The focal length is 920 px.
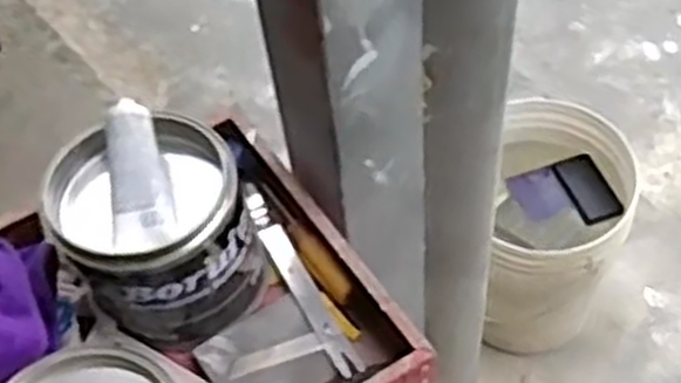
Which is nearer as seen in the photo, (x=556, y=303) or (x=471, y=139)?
(x=471, y=139)

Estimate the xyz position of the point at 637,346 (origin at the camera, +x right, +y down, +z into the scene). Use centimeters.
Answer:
(52.4, 27.3, 157.2)

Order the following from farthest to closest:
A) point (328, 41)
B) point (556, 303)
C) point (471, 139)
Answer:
point (556, 303)
point (471, 139)
point (328, 41)

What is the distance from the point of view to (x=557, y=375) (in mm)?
1568

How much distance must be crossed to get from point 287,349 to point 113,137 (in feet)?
0.775

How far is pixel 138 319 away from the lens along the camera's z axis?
87.4 cm

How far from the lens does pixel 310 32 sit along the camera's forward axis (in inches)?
28.95

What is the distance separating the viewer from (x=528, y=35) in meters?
2.042

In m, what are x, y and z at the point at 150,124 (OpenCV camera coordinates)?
(-0.154, -0.053, 0.826)

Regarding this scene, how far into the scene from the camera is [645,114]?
1.874 metres

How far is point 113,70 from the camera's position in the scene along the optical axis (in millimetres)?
2076

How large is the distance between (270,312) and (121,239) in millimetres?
167

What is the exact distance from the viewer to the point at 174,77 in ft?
6.667

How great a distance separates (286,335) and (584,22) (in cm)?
141.0

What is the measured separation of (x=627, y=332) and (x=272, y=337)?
36.31 inches

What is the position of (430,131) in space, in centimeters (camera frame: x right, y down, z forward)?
(9.3, -6.0, 95.1)

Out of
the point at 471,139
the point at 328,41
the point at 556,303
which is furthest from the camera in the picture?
the point at 556,303

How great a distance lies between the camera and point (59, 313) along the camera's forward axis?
87.8 centimetres

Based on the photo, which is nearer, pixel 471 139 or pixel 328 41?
pixel 328 41

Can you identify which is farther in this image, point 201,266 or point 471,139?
point 471,139

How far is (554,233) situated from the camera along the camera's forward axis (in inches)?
56.34

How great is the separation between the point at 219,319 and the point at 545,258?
600 millimetres

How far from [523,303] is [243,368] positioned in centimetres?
75.1
